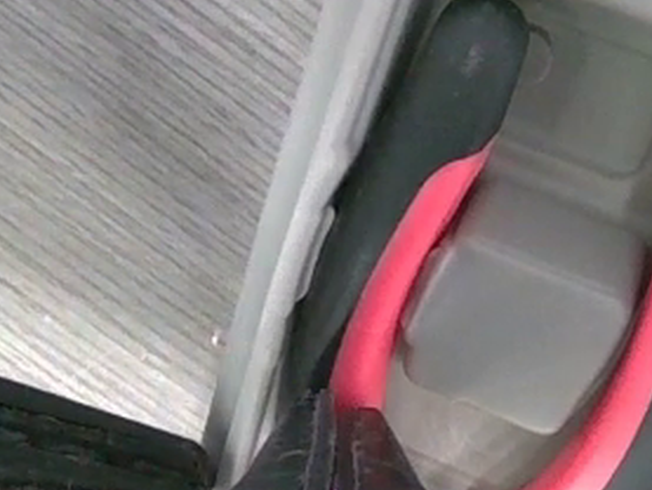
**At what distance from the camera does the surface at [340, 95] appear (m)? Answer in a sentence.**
In camera coordinates, the surface at [340, 95] has a depth of 0.126 metres.

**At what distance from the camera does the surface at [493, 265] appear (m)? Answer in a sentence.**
In camera coordinates, the surface at [493, 265] has a depth of 0.133 metres.

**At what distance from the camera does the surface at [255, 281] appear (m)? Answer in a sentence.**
In camera coordinates, the surface at [255, 281] has a depth of 0.140 metres.

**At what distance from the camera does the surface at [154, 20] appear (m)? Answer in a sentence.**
In camera coordinates, the surface at [154, 20] has a depth of 0.155 metres.

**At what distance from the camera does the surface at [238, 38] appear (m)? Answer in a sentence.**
In camera coordinates, the surface at [238, 38] has a depth of 0.152 metres.

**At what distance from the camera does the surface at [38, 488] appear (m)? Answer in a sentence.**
In camera coordinates, the surface at [38, 488] has a depth of 0.120 metres.

